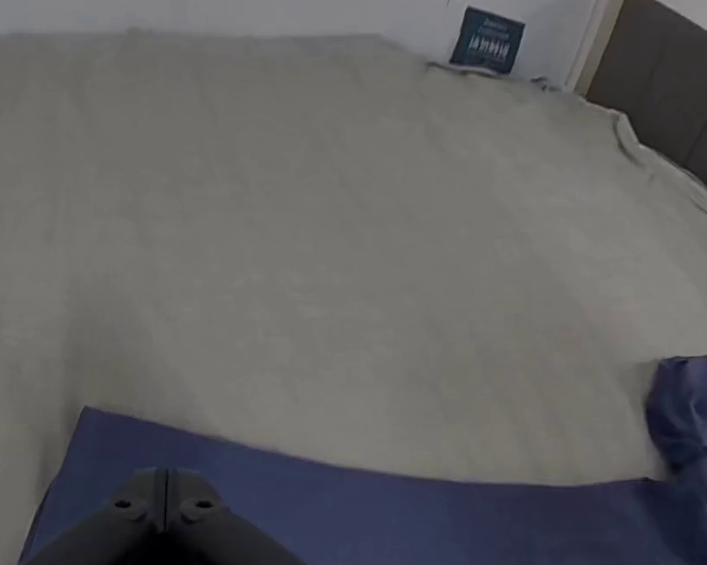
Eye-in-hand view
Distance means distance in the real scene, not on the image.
The vector from the spot at (129, 350) to the spot at (501, 410) has a length of twenty-five centimetres.
As far as I can tell, the spot at (257, 147) is forty-six centimetres from the camera.
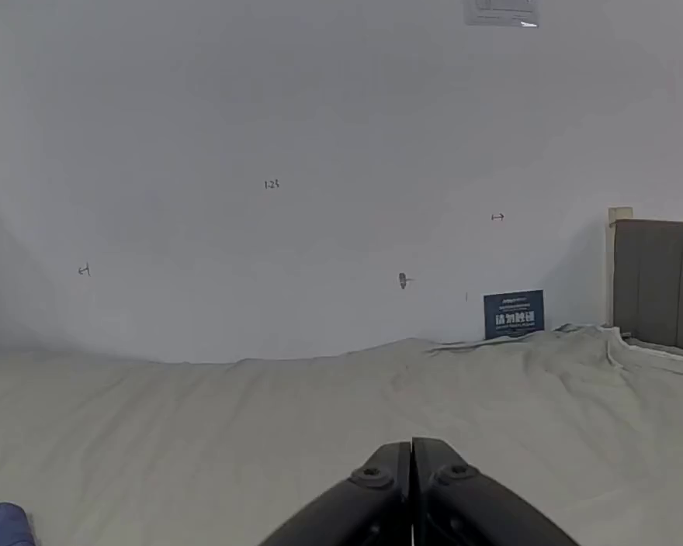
The vector from the spot at (129, 44) to the spot at (80, 356) has a length of ninety-seven centimetres.
As far as I can tell, the spot at (80, 356) is one hundred twenty-five centimetres from the camera.
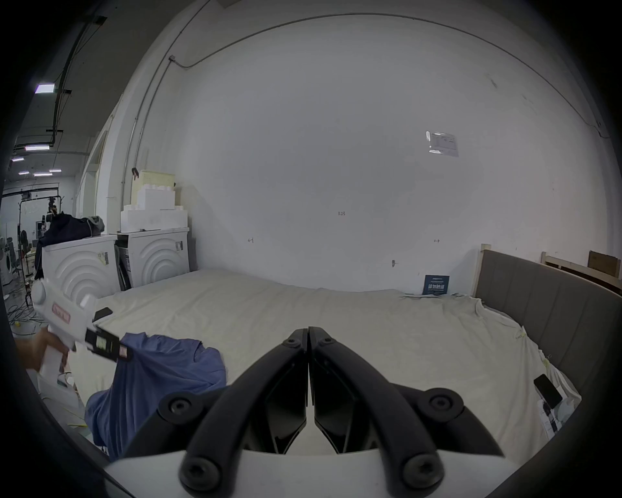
The vector from the spot at (281, 108) to the spot at (340, 224) has a length of one hundred centimetres.
As far as I can tell, the spot at (435, 386) is thirty-two centimetres from the camera.
